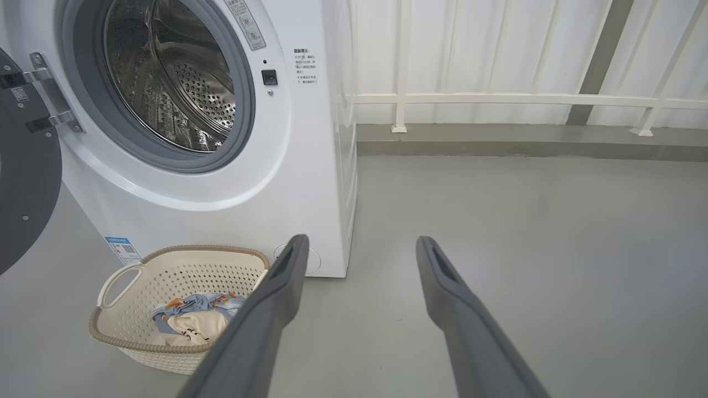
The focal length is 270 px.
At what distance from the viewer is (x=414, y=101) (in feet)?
3.83

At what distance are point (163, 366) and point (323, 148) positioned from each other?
43.8cm

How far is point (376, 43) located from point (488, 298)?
1.00 metres

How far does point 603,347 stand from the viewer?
481 mm

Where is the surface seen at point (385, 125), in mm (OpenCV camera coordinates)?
(151, -346, 1275)

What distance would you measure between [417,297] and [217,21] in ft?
1.99

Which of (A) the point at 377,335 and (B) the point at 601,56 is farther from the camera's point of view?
(B) the point at 601,56

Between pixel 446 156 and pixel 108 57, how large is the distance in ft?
3.52

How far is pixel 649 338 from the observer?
488mm

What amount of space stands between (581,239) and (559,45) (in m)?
0.83

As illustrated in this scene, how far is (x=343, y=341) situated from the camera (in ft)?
1.72

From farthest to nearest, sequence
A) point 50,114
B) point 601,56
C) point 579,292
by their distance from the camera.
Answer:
point 601,56, point 579,292, point 50,114

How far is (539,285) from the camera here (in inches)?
23.72

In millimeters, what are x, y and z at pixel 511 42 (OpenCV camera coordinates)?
(626, -625, 1057)

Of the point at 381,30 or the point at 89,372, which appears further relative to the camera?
the point at 381,30

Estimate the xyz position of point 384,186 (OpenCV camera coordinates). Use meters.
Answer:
(0.114, -0.049, 0.978)

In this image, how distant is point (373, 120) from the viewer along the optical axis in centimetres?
128.2

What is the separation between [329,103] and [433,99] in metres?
0.89

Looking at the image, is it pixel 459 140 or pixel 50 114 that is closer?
pixel 50 114

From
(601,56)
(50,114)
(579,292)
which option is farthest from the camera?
(601,56)

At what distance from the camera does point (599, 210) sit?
80.6cm

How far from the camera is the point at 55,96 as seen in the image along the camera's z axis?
1.400ft

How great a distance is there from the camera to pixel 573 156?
3.552 feet
